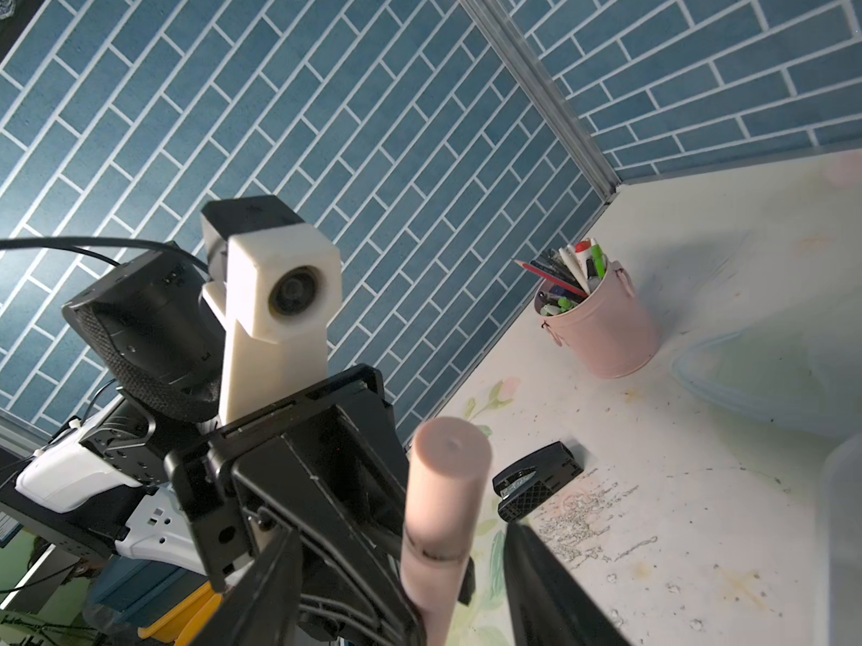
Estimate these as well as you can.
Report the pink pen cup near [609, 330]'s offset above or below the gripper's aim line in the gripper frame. 89 mm down.
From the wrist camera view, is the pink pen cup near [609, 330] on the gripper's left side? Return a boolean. False
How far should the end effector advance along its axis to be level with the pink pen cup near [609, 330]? About 304 mm.
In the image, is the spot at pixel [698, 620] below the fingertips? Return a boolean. True.
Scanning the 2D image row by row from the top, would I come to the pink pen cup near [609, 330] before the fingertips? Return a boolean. True.
